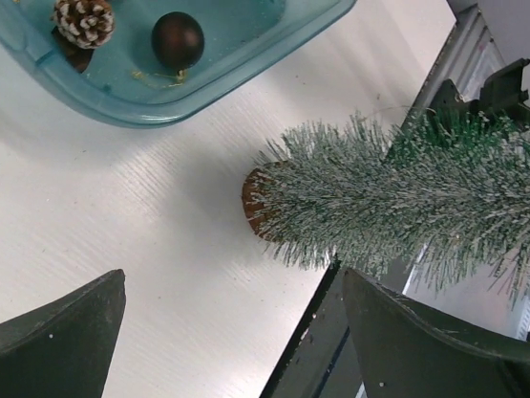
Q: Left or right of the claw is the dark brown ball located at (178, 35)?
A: Left
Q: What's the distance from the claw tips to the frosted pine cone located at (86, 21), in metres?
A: 0.248 metres
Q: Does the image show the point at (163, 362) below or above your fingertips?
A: Below
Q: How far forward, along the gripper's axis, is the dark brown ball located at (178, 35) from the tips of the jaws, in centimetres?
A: 25.1 centimetres
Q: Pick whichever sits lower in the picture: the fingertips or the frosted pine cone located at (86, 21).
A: The fingertips
